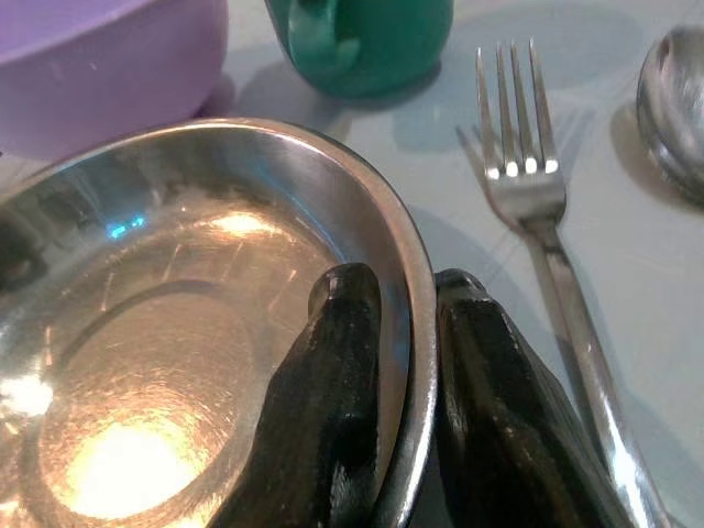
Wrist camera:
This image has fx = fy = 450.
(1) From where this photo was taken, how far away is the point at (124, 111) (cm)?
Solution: 16.9 centimeters.
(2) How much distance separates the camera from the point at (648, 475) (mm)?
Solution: 88 millimeters.
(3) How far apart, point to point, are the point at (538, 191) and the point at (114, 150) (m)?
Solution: 0.143 meters.
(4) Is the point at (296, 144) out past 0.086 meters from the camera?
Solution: Yes.
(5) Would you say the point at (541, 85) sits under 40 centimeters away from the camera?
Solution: Yes.
